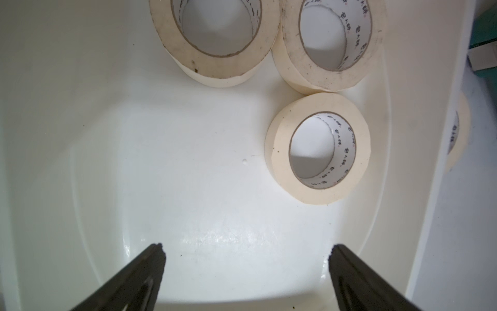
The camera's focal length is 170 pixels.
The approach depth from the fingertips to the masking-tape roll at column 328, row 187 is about 100 mm.
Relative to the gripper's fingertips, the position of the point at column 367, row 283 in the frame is lower.
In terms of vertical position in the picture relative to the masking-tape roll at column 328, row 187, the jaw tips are further down.
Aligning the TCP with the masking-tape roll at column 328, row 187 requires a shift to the right.
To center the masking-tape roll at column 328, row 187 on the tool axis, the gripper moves 93 mm right and 34 mm down.
